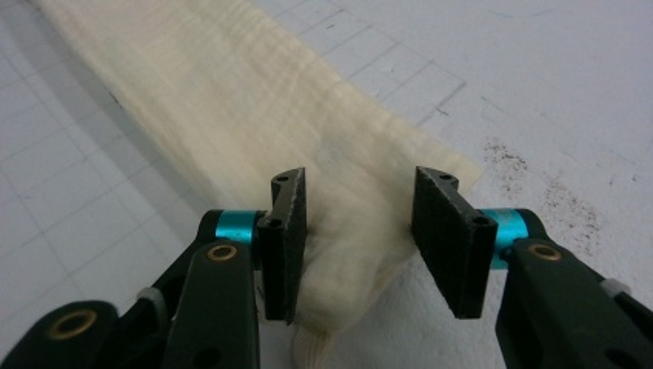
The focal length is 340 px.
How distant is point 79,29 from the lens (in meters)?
0.16

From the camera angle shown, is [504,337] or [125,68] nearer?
[504,337]

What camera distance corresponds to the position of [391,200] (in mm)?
102

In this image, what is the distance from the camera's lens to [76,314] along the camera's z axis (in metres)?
0.05

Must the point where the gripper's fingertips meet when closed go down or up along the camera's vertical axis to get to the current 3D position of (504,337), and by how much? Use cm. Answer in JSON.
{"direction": "down", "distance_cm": 2.5}

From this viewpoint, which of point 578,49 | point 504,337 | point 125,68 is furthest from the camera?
point 578,49

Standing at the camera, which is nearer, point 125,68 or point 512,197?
point 512,197

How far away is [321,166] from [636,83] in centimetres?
16.5

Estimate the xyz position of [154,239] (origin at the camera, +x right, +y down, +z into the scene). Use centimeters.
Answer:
(-5.7, 1.8, 11.0)

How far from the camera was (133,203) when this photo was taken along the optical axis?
0.12m

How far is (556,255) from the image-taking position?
0.06 metres

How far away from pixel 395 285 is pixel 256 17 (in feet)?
0.47

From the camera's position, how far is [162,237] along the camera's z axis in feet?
0.36

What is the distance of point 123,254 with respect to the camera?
0.11 meters

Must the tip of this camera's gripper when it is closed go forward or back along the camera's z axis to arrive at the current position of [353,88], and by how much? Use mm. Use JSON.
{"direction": "forward", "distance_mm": 27}

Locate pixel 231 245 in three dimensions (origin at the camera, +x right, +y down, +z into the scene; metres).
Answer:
(-0.019, 0.012, 0.068)

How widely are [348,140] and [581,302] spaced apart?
7.9cm

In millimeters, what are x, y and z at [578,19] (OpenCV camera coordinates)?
(142, -93, 187)

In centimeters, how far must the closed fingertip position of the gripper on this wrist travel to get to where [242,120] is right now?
5.4

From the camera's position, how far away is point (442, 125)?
0.464 feet

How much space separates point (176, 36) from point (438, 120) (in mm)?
130

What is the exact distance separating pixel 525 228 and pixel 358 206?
44 millimetres

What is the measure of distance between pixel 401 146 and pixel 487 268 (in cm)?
5.3

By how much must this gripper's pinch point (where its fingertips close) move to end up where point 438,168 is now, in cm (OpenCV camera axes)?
(2.9, -1.2, 0.0)

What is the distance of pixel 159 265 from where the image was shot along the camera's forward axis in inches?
4.17

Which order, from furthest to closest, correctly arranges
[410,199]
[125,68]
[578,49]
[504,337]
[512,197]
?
[578,49], [125,68], [512,197], [410,199], [504,337]

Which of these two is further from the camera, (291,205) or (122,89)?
(122,89)
